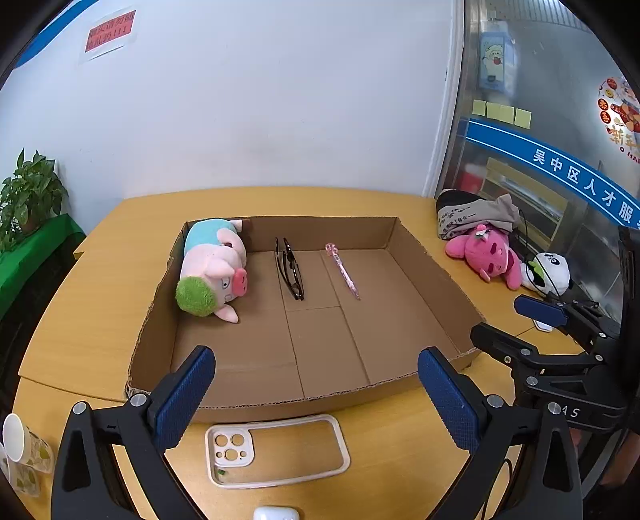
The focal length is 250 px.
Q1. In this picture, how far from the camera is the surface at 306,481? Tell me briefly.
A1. About 188 millimetres.

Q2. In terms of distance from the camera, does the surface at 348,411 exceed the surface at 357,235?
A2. no

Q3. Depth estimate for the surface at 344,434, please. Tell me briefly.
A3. It's 236 millimetres away.

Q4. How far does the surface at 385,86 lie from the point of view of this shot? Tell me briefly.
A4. Somewhere near 698 millimetres.

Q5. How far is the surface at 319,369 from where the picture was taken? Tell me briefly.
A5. That's 300 millimetres.

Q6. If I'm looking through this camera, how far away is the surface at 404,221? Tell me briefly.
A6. I'd estimate 744 millimetres.

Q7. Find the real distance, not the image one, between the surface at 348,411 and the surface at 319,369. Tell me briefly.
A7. I'd say 67 millimetres.

